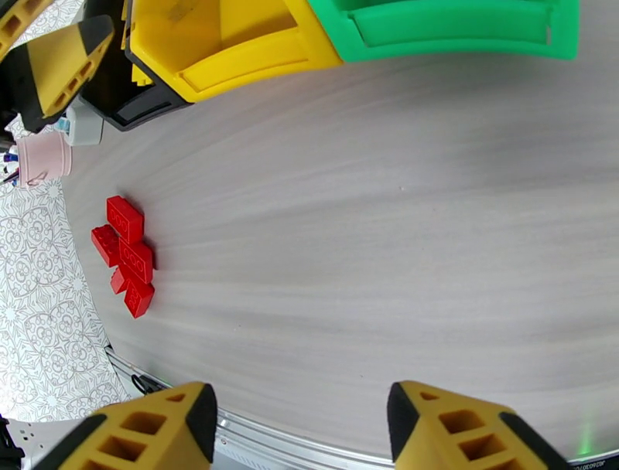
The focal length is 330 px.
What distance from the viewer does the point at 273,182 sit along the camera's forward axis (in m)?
0.227

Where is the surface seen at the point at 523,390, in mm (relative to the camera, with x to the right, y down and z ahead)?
(147, 103, 164)

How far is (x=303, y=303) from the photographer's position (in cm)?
24.4

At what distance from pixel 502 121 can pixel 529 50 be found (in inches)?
1.86

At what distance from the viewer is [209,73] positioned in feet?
0.579

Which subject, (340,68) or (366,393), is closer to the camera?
(340,68)

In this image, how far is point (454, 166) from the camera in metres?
0.160

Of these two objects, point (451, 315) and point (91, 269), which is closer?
point (451, 315)

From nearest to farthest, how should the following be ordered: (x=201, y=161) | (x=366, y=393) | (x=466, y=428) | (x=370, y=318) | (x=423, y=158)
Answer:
(x=466, y=428) < (x=423, y=158) < (x=370, y=318) < (x=366, y=393) < (x=201, y=161)

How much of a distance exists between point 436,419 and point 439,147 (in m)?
0.139

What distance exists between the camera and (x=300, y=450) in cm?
31.3

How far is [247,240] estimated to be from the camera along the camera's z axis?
0.257m

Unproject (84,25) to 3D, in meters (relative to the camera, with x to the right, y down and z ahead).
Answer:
(-0.126, -0.121, 0.115)

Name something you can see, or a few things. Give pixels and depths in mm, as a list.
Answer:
- small white box [82, 124]: 323 mm
- pink pen cup [42, 158]: 397 mm

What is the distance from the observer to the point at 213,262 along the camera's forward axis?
0.290 metres

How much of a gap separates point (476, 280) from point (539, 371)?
3.29 inches

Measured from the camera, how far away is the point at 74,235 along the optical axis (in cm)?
53.4

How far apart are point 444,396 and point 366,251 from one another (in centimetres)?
13.3
